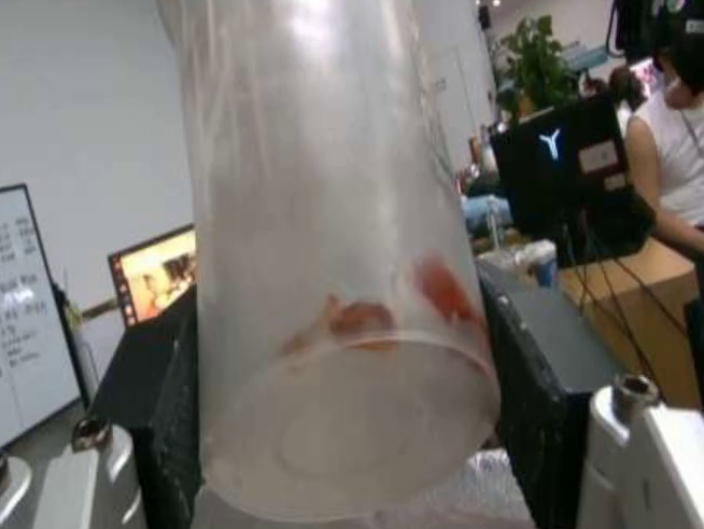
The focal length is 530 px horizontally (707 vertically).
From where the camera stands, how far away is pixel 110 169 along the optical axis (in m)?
3.010

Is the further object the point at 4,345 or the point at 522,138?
the point at 4,345

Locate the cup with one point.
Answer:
(325, 192)

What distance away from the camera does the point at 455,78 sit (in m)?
5.448

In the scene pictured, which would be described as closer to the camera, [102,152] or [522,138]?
[522,138]

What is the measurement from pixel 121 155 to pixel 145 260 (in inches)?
85.84

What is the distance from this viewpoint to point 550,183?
159.7cm

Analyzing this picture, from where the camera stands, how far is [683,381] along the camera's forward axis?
1337 millimetres

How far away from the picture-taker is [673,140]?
7.127 feet

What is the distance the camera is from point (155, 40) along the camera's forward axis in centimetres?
358.3

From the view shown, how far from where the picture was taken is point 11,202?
7.636 feet

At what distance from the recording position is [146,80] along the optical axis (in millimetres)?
3458

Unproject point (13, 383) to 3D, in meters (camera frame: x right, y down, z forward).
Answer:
(-1.523, 0.402, 2.187)

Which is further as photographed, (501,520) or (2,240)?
(2,240)

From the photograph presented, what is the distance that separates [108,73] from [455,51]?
11.588 feet

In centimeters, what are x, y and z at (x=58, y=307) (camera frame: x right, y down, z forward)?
(-146.6, 16.3, 246.0)

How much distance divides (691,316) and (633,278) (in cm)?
13.6

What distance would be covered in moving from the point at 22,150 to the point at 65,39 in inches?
26.38
